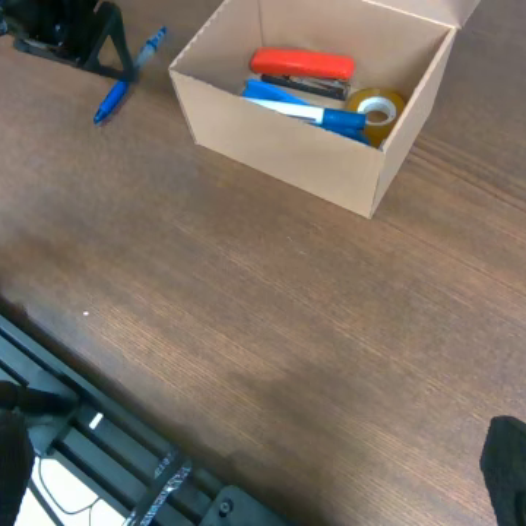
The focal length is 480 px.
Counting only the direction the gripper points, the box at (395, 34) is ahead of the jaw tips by 378 mm.
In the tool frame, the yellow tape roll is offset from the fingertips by 108 mm right, 22 mm up and 405 mm forward.
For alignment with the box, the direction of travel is right.
